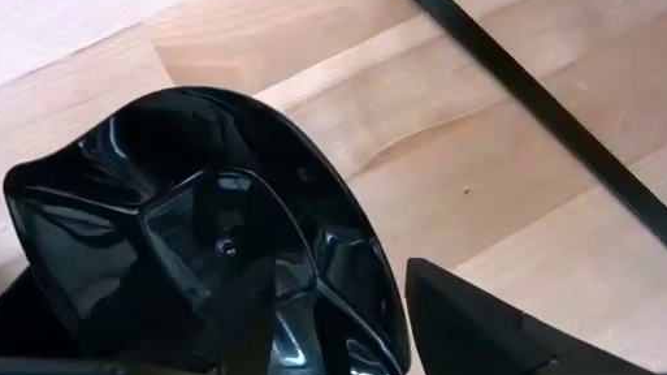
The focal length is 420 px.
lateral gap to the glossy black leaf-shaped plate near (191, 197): 3.5 cm to the left.
